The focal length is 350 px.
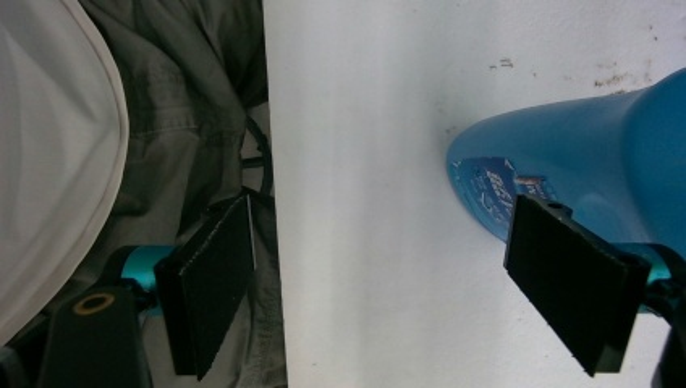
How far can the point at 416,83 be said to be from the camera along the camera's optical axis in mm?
243

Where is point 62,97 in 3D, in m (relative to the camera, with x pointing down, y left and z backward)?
(-0.058, 0.166, -0.207)

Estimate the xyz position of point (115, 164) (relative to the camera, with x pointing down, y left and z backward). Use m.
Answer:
(-0.021, 0.155, -0.239)

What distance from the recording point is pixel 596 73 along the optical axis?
240 mm

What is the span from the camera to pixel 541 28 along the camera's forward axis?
23.8 centimetres

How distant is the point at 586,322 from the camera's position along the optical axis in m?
0.072

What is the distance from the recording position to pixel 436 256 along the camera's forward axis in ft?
0.821

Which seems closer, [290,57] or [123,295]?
[123,295]

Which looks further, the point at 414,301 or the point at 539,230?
the point at 414,301

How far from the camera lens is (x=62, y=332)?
0.055 meters

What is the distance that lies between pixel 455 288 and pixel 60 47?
30.3cm

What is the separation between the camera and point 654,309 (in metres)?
0.065

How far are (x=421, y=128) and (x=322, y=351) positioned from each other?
6.95 inches

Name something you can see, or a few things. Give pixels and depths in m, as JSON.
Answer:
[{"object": "bottle", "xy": [584, 154], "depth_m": 0.104}]

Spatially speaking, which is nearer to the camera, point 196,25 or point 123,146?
point 123,146

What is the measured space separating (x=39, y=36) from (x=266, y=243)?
0.190 metres

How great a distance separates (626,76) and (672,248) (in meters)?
0.211

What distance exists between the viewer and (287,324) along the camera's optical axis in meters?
0.257
